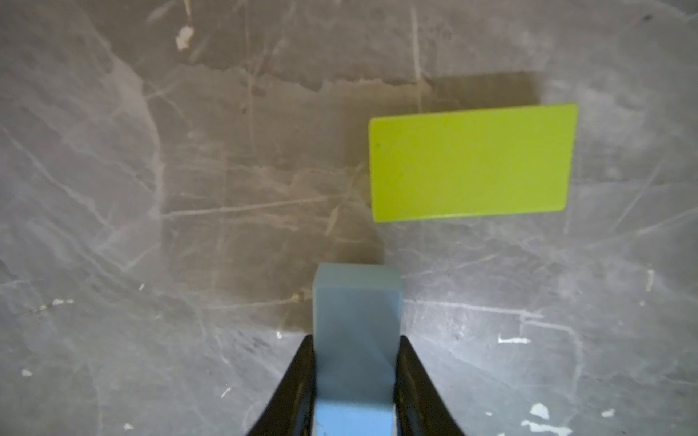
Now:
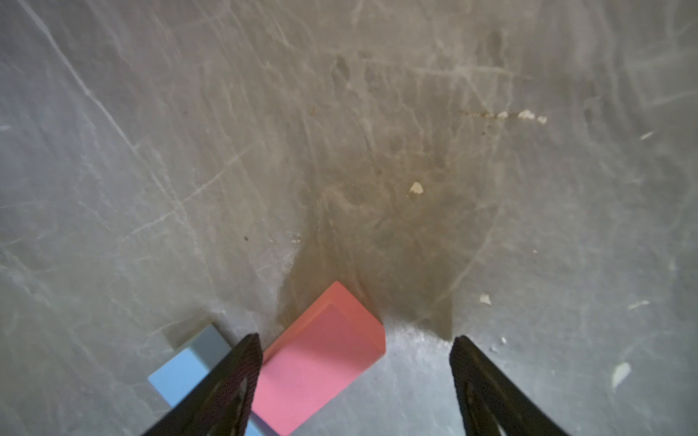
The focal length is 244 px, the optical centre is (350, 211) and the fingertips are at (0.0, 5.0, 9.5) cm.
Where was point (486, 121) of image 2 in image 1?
[35, 315]
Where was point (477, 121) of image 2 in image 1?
[29, 317]
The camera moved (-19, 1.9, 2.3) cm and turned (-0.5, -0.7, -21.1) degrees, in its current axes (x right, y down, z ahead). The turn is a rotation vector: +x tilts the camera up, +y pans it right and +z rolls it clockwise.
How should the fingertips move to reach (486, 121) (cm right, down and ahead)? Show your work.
Same point in image 1: (35, 315)
Lens distortion: small
Without the rotation = (35, 315) rotated by (0.5, 0.7, 21.1) degrees = (28, 193)
Shift in x = 28 - 486 = -458 px
Pixels from centre = 28 - 350 = -322 px
Depth = (focal length * move right - pixels from centre * move ahead) / shift = (244 * (-19) - (-322) * 2.3) / (-458) = (-4636 - (-740.6)) / (-458) = -3895.4 / (-458) = 8.5 cm
Right of the camera ~ 4.8 cm
Down from the camera ~ -2.9 cm
Offset = (right, down, depth) - fingertips = (4.8, -2.9, 8.5) - (0.0, 5.0, 9.5) = (4.8, -7.9, -1.0) cm
Would the fingertips close on that exact spot? no
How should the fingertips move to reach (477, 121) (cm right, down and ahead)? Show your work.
Same point in image 1: (29, 317)
Lens distortion: small
Without the rotation = (29, 317) rotated by (0.5, 0.7, 21.1) degrees = (22, 193)
Shift in x = 22 - 477 = -455 px
Pixels from centre = 22 - 350 = -328 px
Depth = (focal length * move right - pixels from centre * move ahead) / shift = (244 * (-19) - (-328) * 2.3) / (-455) = (-4636 - (-754.4)) / (-455) = -3881.6 / (-455) = 8.5 cm
Right of the camera ~ 4.4 cm
Down from the camera ~ -2.9 cm
Offset = (right, down, depth) - fingertips = (4.4, -2.9, 8.5) - (0.0, 5.0, 9.5) = (4.4, -7.9, -1.0) cm
Would the fingertips close on that exact spot? no
